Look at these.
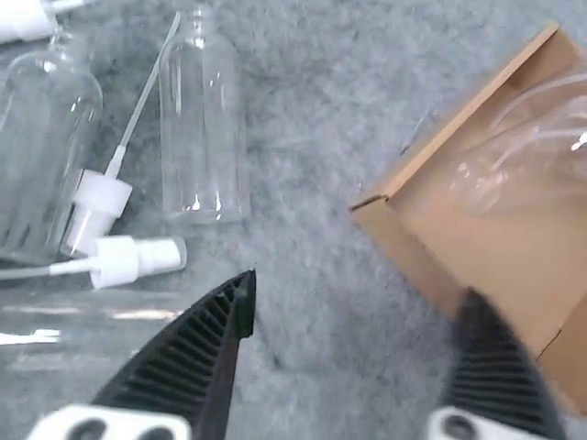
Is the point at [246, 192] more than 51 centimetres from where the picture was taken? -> no
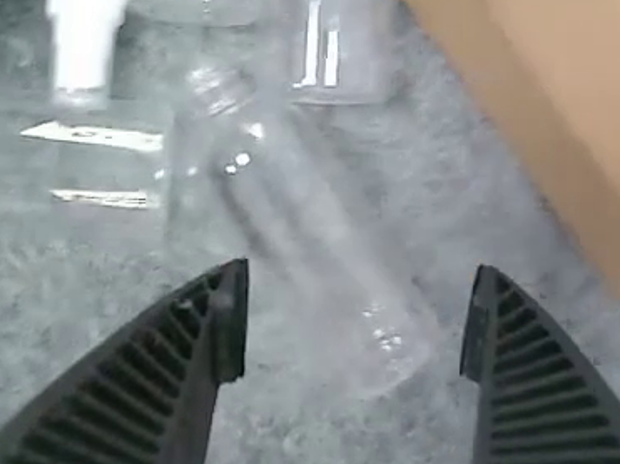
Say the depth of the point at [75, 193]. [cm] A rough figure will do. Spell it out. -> twenty-five centimetres
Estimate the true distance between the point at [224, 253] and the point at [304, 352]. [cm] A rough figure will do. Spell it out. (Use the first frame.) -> seven centimetres
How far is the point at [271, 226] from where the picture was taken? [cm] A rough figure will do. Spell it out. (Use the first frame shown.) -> twenty-four centimetres
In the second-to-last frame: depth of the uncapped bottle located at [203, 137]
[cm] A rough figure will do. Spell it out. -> twenty-three centimetres
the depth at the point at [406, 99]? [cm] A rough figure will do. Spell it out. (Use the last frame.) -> twenty-seven centimetres
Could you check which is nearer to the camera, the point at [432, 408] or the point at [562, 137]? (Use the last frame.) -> the point at [562, 137]
